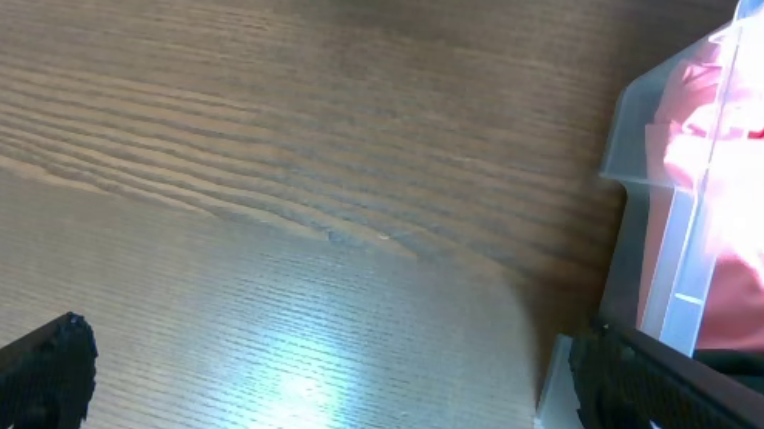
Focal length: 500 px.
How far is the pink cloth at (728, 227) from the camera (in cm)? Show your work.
True size ≈ 13.7 cm
Edge pixels: (728, 30), (728, 347)
Apparent size = 347 - 30 = 317 px
Depth = focal length × true size / apparent size = 500 × 13.7 / 317 = 21.6 cm
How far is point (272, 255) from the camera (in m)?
0.337
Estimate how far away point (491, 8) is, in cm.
33.0
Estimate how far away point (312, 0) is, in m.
0.342
